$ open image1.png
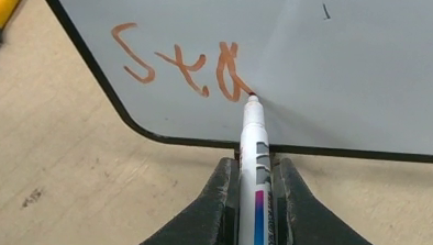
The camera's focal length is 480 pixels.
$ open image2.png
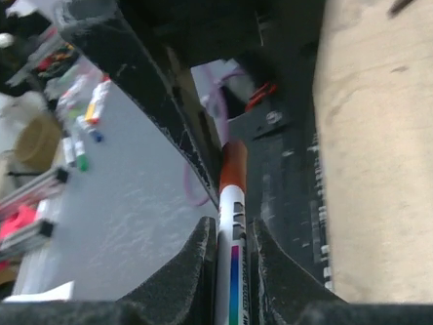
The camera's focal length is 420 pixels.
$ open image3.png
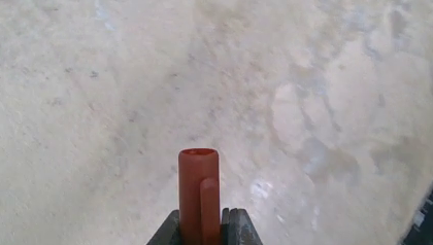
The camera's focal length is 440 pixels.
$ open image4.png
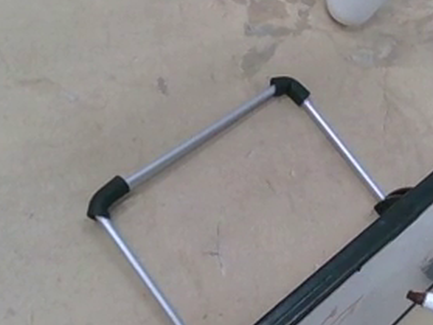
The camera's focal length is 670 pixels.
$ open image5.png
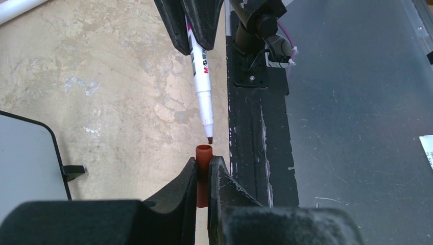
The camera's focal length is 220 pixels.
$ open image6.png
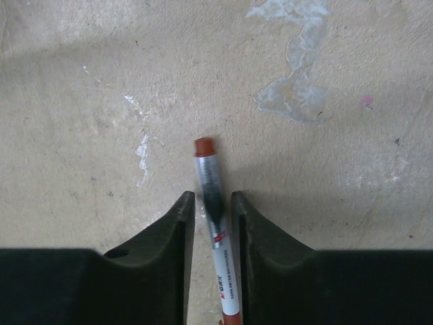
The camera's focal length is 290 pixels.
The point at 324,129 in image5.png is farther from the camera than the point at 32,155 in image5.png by 14.3 cm.
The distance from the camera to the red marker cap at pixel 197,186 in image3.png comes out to 11.2 cm.
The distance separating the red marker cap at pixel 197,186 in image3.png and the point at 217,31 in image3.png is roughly 17.3 cm.
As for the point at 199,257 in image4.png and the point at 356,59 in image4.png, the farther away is the point at 356,59 in image4.png.
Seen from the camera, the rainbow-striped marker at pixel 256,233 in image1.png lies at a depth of 11.5 cm.
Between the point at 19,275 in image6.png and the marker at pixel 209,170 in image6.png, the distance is 11.5 cm.
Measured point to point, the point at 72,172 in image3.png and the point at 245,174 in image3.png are 9.6 cm apart.
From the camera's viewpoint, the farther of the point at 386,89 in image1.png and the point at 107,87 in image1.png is the point at 107,87 in image1.png.
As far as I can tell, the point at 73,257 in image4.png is 34.2 cm from the camera.
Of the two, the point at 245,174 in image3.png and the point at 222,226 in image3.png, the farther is the point at 245,174 in image3.png.
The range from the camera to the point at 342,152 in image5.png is 40.3 cm.
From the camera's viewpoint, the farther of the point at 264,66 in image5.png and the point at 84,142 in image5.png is the point at 264,66 in image5.png.
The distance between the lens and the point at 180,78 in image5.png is 42.1 cm.
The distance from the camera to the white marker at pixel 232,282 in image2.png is 11.7 cm.
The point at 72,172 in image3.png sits 22.6 cm from the camera.
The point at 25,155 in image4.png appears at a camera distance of 35.6 cm.
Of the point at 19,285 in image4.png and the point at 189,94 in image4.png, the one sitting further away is the point at 189,94 in image4.png.
